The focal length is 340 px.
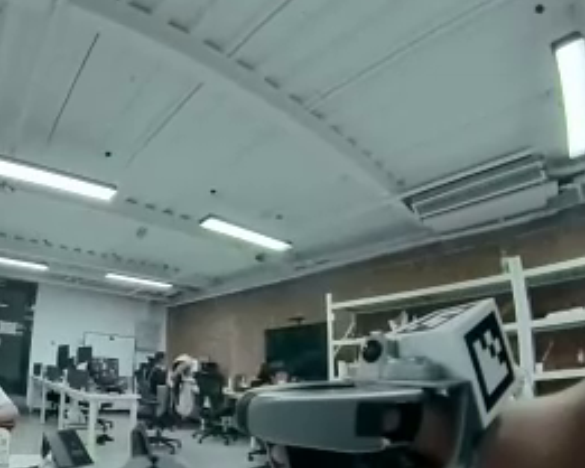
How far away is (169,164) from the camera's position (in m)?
2.946

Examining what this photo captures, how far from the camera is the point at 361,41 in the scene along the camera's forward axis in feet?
6.808

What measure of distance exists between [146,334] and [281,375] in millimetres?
2289

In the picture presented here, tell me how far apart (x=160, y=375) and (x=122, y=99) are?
3.245m

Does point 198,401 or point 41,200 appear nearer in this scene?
point 41,200

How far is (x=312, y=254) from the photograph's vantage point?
16.671 feet

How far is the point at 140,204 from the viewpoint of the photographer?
138.12 inches

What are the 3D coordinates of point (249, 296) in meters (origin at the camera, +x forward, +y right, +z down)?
(5.151, -0.619, 0.950)

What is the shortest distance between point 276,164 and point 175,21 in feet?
5.424

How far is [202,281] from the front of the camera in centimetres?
499.5

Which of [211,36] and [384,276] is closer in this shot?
[211,36]

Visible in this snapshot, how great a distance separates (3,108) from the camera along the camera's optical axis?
5.958 ft

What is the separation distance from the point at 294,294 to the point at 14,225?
4.032 meters

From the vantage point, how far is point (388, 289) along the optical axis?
4367mm

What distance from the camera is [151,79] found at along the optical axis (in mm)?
2046

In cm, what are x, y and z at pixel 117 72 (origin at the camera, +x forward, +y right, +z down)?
(191.5, -102.7, -109.3)

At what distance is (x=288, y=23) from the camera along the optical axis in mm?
1886

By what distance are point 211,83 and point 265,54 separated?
15.60 inches

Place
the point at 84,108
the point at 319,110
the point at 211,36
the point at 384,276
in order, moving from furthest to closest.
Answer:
the point at 384,276
the point at 319,110
the point at 84,108
the point at 211,36

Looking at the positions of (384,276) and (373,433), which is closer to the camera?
(373,433)

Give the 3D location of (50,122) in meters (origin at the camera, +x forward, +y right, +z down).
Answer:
(2.101, -1.739, -0.951)

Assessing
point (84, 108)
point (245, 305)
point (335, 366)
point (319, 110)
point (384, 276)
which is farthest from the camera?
point (245, 305)

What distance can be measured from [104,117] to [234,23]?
3.879ft
